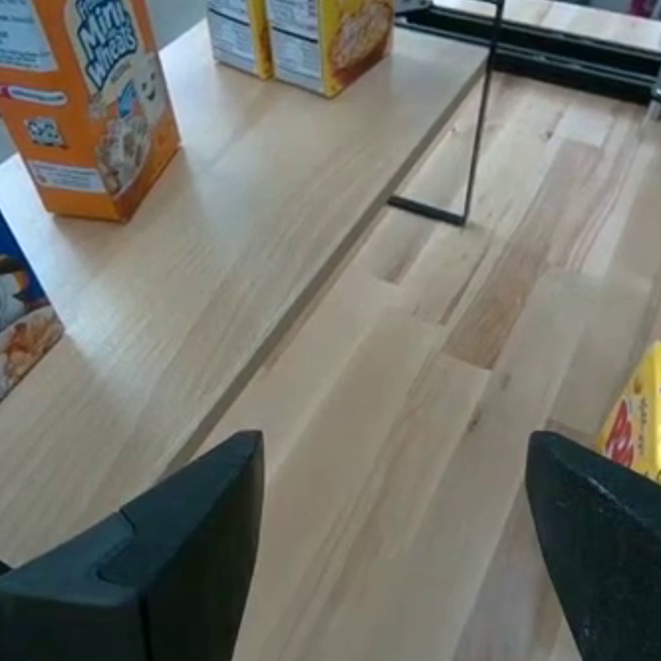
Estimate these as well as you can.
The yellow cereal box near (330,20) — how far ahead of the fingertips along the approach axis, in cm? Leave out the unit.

29.2

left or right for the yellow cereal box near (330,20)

left

